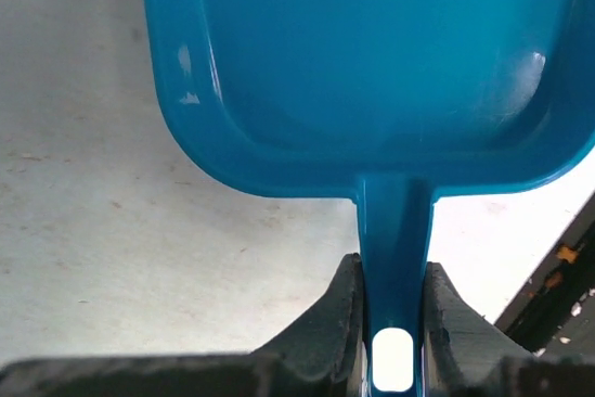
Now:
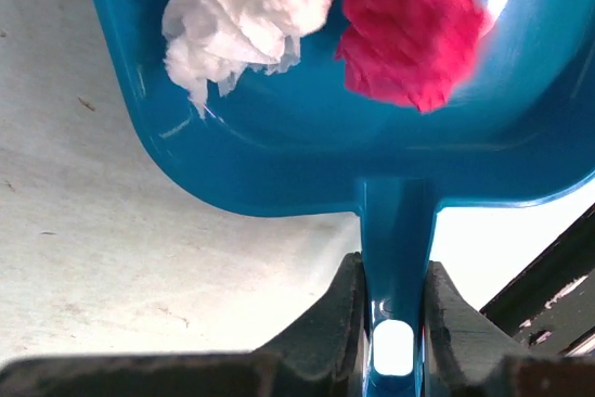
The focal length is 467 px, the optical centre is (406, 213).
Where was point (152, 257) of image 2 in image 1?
[158, 323]
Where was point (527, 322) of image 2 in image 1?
out of view
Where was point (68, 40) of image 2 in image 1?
[105, 161]
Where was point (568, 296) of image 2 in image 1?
hidden
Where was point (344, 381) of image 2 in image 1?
on the gripper
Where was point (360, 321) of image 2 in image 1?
on the gripper
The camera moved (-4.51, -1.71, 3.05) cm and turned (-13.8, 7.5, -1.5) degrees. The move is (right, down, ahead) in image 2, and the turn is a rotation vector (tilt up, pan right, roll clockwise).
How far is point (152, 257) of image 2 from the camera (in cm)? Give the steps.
In image 1: (158, 323)
Lens distortion: small
Corrected for the turn = (158, 323) rotated by (13.8, -7.5, 1.5) degrees = (80, 205)
Disparity in x = 80 - 152 = -72 px
Pixels from centre = 80 - 406 = -326 px
Depth = (focal length * move right - pixels from centre * move ahead) / disparity = (467 * (-4.51) - (-326) * 3.05) / (-72) = (-2106.17 - (-994.3)) / (-72) = -1111.87 / (-72) = 15.4 cm
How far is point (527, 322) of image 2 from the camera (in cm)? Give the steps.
In image 1: out of view, so can't triangulate
Estimated depth ≈ 22.1 cm
